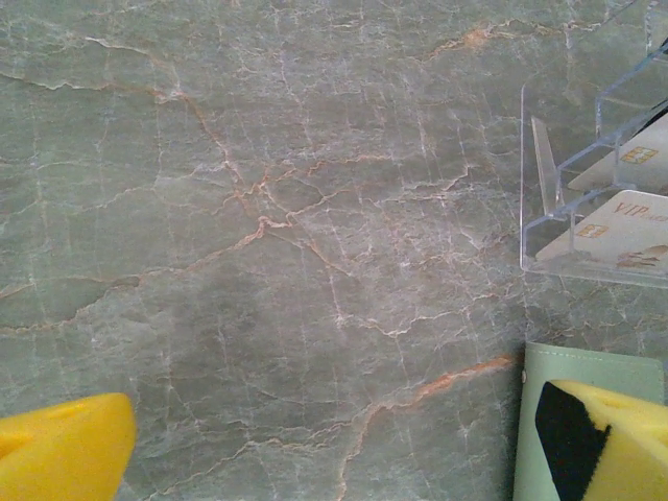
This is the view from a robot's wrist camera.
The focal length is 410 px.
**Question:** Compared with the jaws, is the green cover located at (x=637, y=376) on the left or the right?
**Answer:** right

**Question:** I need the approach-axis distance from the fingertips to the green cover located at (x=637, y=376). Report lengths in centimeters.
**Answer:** about 8.2 cm

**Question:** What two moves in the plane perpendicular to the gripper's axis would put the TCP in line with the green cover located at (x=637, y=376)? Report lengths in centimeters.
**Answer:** right 14.5 cm, then down 6.7 cm

